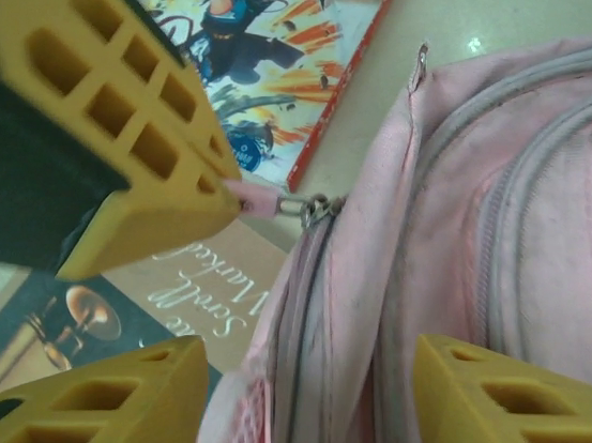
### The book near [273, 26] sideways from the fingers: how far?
2.4 centimeters to the left

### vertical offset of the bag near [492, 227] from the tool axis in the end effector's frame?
1.5 centimeters up

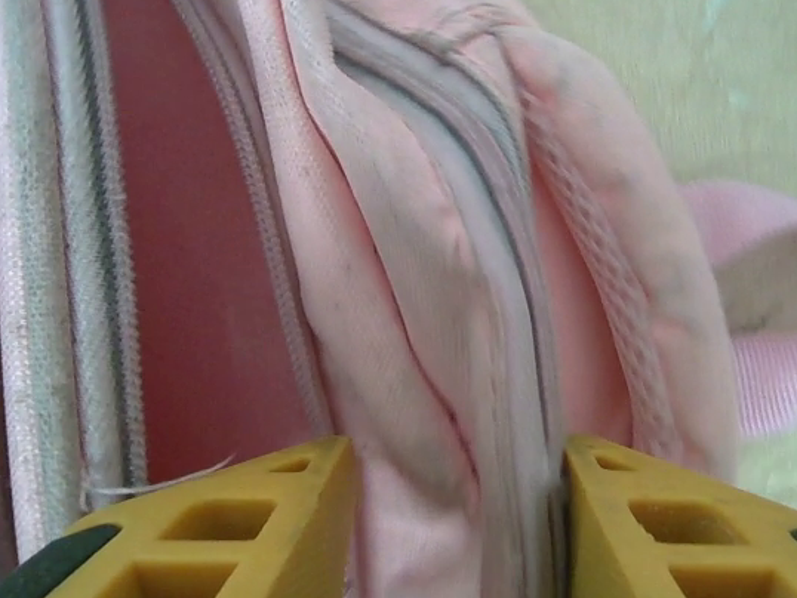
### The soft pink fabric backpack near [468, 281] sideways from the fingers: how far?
0.2 centimeters to the right

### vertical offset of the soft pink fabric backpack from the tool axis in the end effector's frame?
3.0 centimeters up

